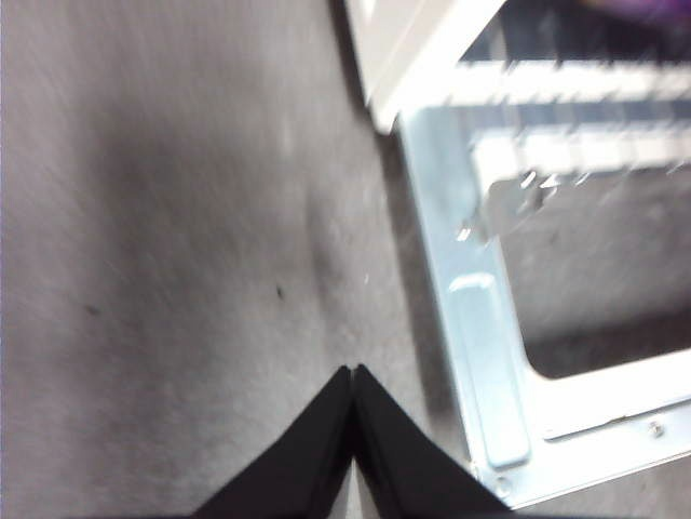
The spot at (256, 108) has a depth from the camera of 9.4 inches.
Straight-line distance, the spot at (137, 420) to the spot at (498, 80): 8.0 inches.
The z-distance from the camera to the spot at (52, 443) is 7.3 inches.
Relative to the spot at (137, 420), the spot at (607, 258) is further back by 3.0 inches.
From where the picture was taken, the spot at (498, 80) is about 8.2 inches away.
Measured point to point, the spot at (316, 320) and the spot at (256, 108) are 4.2 inches apart.
